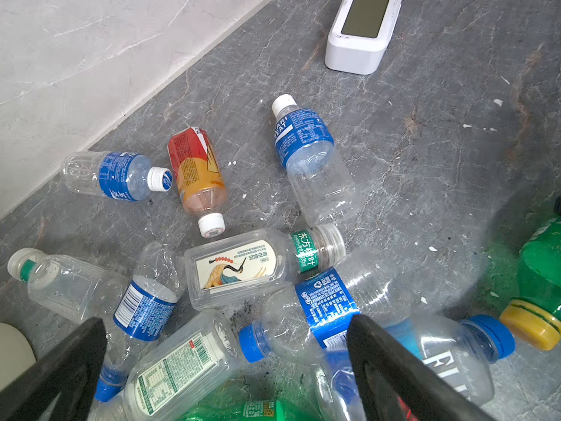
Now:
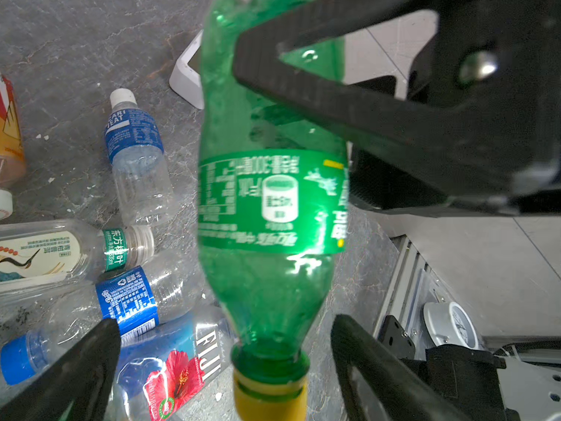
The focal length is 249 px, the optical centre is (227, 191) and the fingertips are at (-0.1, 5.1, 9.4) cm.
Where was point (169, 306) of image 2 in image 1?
[375, 313]
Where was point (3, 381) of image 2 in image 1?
[244, 357]
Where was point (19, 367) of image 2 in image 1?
[252, 350]
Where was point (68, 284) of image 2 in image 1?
[272, 284]
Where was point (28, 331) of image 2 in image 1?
[253, 321]
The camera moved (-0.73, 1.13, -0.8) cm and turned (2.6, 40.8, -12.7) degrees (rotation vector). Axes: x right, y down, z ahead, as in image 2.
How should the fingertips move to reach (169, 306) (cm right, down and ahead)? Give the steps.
In image 1: (375, 313)
Lens distortion: small
Without the rotation = (375, 313) rotated by (-2.6, -40.8, 12.7) degrees = (156, 323)
Parallax in y = 323 - 306 = 17 px
Pixels from centre = 323 - 191 = 132 px
Depth = (focal length * move down - pixels from centre * move ahead) / parallax = (249 * 1.13 - 132 * (-0.8)) / 17 = (281.37 - (-105.6)) / 17 = 386.97 / 17 = 22.8 cm
Right of the camera: about -5.4 cm
Down from the camera: about 9.8 cm
From the fingertips = (right, down, depth) - fingertips = (-5.4, 9.8, 22.8) - (-0.1, 5.1, 9.4) = (-5.3, 4.7, 13.4) cm
Between the fingers? no
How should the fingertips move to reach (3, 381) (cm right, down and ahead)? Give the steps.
In image 1: (244, 357)
Lens distortion: small, but non-square pixels can throw off triangulation
Depth by eye: about 19.1 cm
Right of the camera: about -17.1 cm
Down from the camera: about 13.6 cm
From the fingertips = (right, down, depth) - fingertips = (-17.1, 13.6, 19.1) - (-0.1, 5.1, 9.4) = (-17.0, 8.5, 9.7) cm
Between the fingers? no
